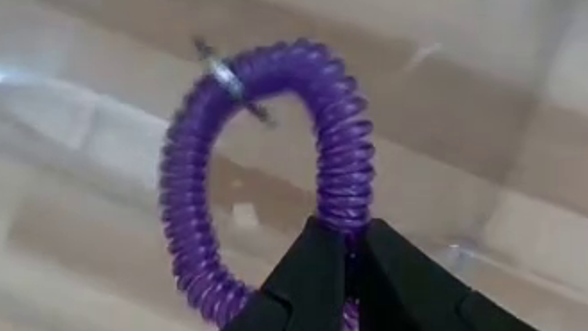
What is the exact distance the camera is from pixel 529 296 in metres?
0.20

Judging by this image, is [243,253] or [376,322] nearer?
[376,322]

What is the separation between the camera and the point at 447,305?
72 mm

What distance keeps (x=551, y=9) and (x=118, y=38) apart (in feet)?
0.49

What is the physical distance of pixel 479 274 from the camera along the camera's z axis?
0.20 m

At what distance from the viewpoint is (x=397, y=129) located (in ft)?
0.65

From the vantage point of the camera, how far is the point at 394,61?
19.8cm

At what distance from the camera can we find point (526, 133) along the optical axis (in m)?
0.20

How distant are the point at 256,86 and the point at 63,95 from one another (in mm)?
113

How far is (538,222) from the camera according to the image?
0.20 metres

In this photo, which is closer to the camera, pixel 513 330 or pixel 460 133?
pixel 513 330

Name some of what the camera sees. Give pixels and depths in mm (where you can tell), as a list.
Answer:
- purple spring keychain (252, 176): 201 mm
- ring (342, 215)

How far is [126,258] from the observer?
0.669 feet

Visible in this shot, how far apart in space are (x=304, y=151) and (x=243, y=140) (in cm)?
2.1

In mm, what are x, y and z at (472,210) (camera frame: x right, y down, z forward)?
(61, 15, 200)

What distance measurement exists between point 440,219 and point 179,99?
99mm

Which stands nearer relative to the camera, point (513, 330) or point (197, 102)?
point (513, 330)

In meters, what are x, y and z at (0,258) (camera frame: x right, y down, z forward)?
(-0.103, 0.032, 0.205)
